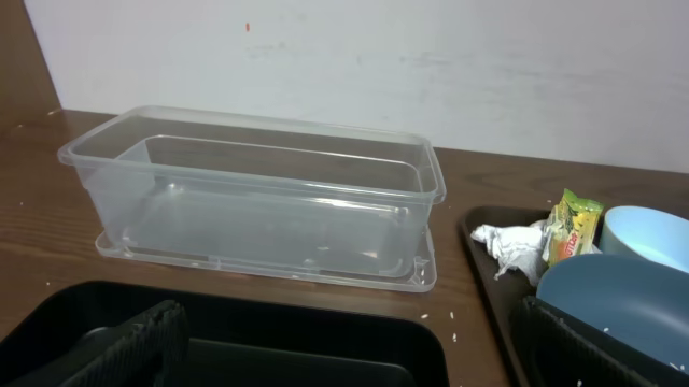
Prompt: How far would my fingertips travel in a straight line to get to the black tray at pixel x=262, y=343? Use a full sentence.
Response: From the end effector fingertips to the black tray at pixel x=262, y=343 it is 193 mm.

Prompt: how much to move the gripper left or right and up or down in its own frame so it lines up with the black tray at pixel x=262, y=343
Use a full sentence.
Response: In the gripper's own frame, pointing the fingers straight at the black tray at pixel x=262, y=343 calls for a shift of 63 mm left and 143 mm down.

